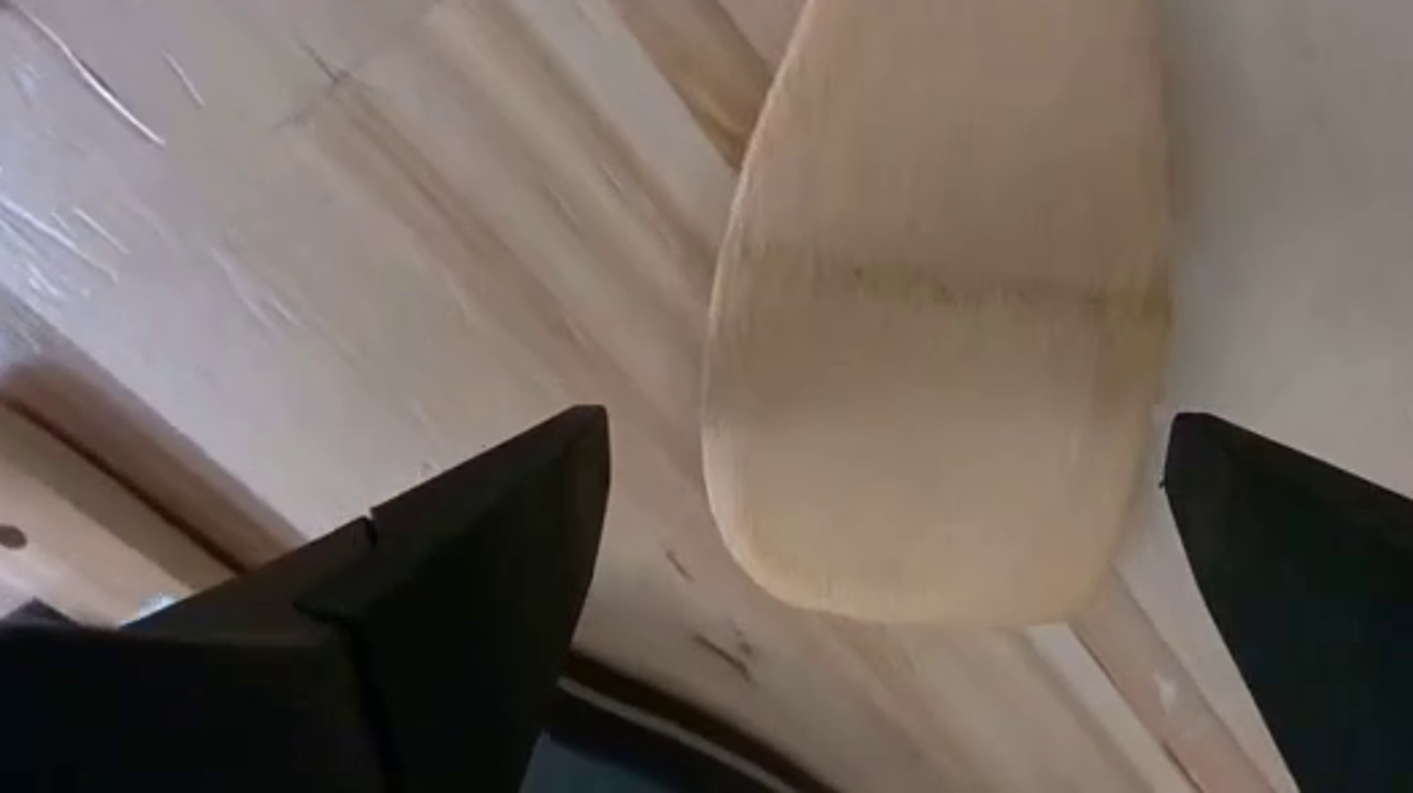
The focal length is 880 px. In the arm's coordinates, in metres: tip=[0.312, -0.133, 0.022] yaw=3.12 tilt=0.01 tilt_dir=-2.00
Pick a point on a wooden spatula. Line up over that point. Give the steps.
Wooden spatula: at (950, 335)
Where the gripper would land: (888, 430)
Error right in the picture ≈ 0.008 m
Error up in the picture ≈ 0.014 m
Picture right, in the arm's axes = (cos(yaw), sin(yaw)) = (cos(3.12), sin(3.12)) = (-1.000, 0.022)
Picture up, in the arm's axes = (-sin(yaw), cos(yaw)) = (-0.022, -1.000)
Move = error right · picture right + error up · picture up = 0.008 · (-1.000, 0.022) + 0.014 · (-0.022, -1.000) = (-0.008, -0.014) m
New position = tip + move = (0.312, -0.133) + (-0.008, -0.014) = (0.304, -0.147) m
Length of the move = √((-0.008)² + (-0.014)²) = 0.016 m
Lined up before moving (within 0.02 m)? 0.016 < 0.02, so yes
